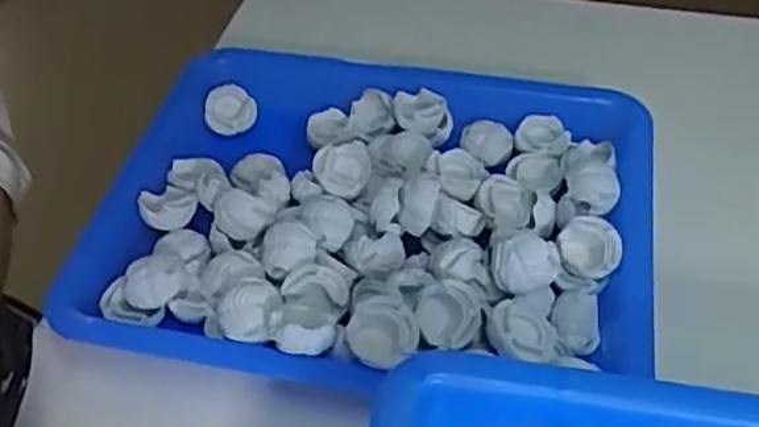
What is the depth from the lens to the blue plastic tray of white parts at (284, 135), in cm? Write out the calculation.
Opposite edges: (45, 296), (653, 361)
Real size across the view ~ 25.0 cm
Size in pixels = sqrt((653 - 45)**2 + (361 - 296)**2) = 611 px
Focal length ~ 800 px
Depth = focal length * real size / size in pixels = 800 * 25.0 / 611 = 32.7 cm
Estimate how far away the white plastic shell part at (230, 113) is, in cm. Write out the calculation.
Opposite edges: (203, 109), (257, 109)
Real size across the view ~ 2.5 cm
Size in pixels = 257 - 203 = 54 px
Depth = focal length * real size / size in pixels = 800 * 2.5 / 54 = 37.0 cm
